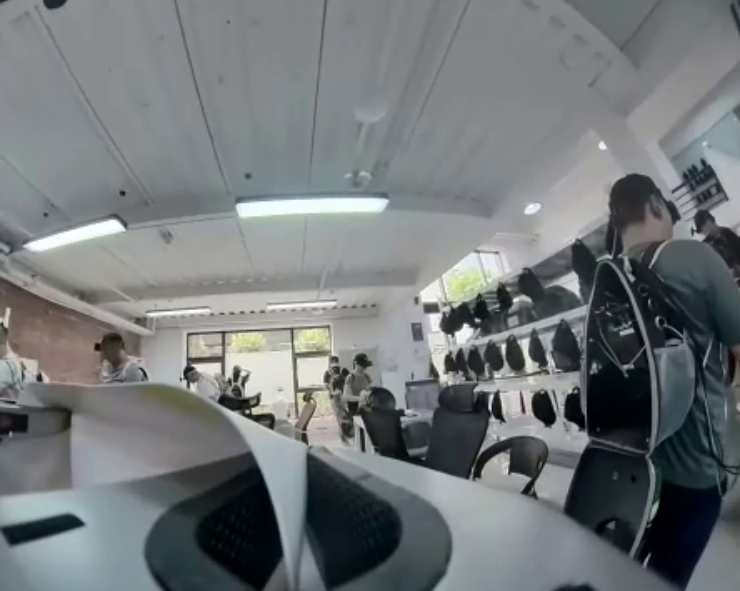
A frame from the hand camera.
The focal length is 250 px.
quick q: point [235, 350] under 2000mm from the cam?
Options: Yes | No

No

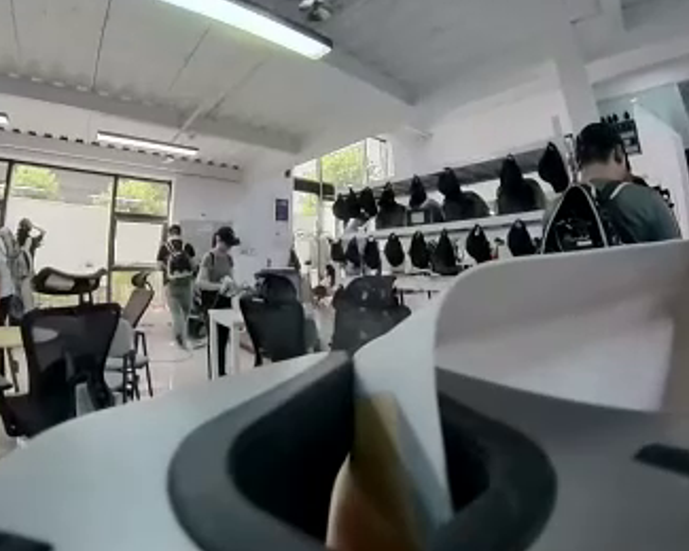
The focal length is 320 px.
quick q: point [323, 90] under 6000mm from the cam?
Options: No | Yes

Yes

